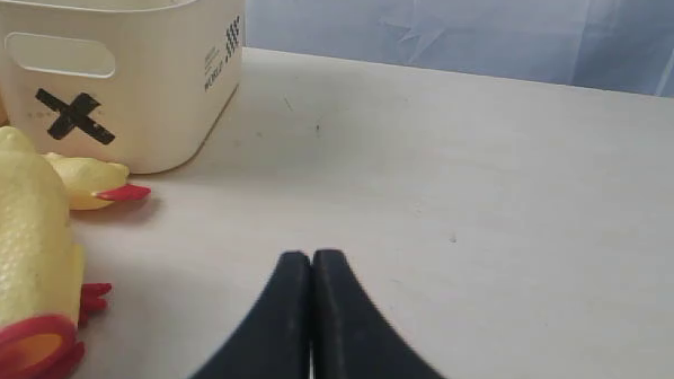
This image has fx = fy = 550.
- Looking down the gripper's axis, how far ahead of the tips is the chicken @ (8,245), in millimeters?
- 142 millimeters
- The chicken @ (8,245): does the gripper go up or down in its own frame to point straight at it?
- down
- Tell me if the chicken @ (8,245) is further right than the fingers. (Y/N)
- N
